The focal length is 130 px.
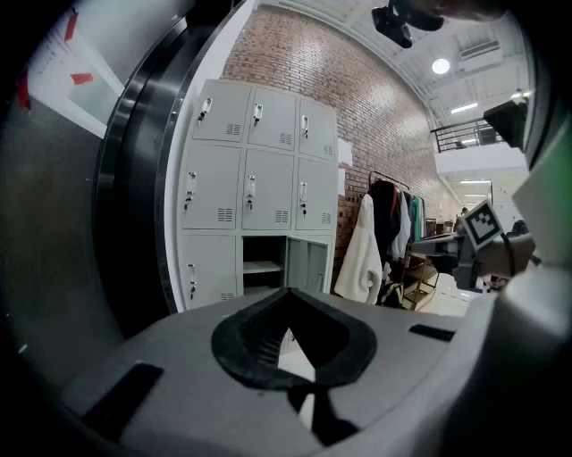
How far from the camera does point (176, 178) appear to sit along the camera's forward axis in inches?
19.64

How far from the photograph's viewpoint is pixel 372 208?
112.5 cm

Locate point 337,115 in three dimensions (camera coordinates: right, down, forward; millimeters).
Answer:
(599, -1330, 1303)

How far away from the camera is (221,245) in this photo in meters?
0.600

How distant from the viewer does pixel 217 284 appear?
1.970ft

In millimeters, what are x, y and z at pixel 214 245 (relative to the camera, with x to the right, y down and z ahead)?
(-343, 92, 589)

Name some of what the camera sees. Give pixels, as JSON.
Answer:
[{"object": "open door", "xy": [306, 265]}]

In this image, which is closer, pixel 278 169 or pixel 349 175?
pixel 278 169

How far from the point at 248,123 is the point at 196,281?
0.853m

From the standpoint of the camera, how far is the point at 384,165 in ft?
5.596

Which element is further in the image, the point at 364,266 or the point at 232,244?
the point at 364,266

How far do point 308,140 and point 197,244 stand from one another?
83.3 cm

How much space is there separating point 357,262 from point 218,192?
3.860 ft

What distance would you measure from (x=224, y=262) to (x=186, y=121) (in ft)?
2.431

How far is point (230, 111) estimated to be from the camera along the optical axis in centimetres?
55.3

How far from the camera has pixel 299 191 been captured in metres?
0.732

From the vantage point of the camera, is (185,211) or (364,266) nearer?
(185,211)

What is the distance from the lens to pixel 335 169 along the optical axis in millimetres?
818
